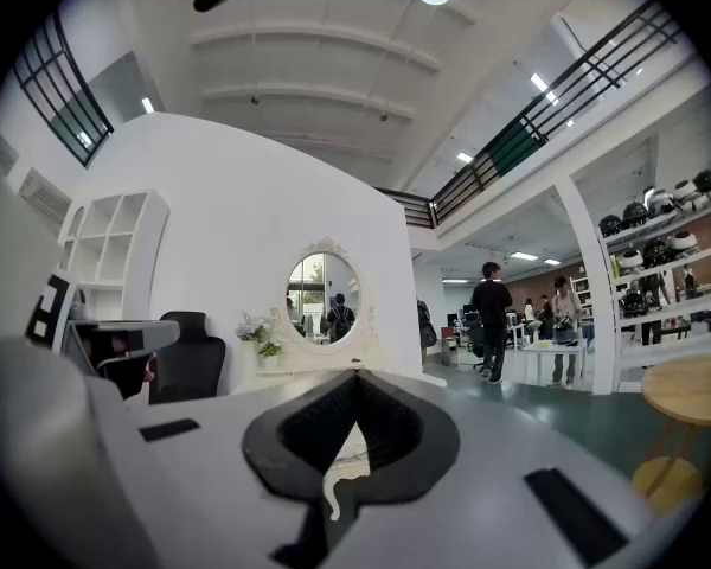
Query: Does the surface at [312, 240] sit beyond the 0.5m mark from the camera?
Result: yep
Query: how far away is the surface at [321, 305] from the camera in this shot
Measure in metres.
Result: I'd estimate 1.084m.
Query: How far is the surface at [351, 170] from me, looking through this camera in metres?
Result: The depth is 4.686m.
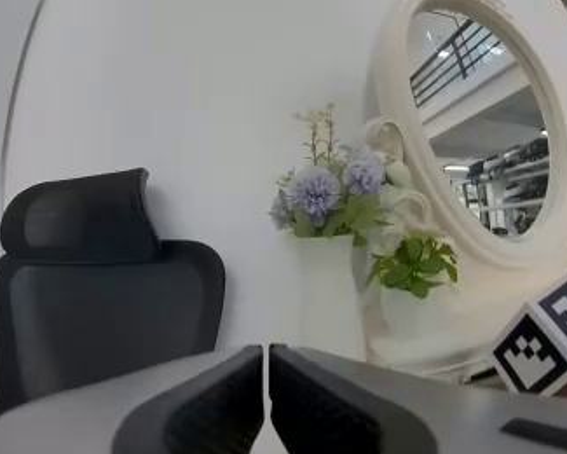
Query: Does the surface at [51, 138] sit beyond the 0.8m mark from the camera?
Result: nope
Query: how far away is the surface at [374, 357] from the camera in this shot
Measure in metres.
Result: I'd estimate 0.305m.
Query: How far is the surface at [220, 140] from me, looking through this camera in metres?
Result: The depth is 0.484m.
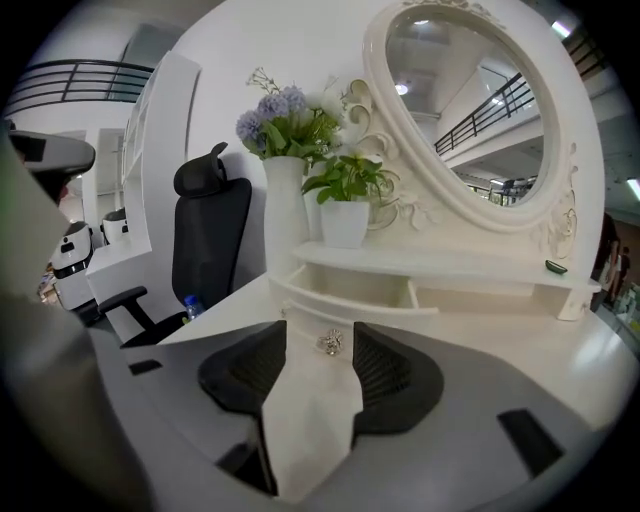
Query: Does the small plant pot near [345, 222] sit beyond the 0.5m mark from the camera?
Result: nope
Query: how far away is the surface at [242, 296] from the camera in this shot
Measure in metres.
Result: I'd estimate 0.255m.
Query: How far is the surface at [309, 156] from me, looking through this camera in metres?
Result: The depth is 0.241m.
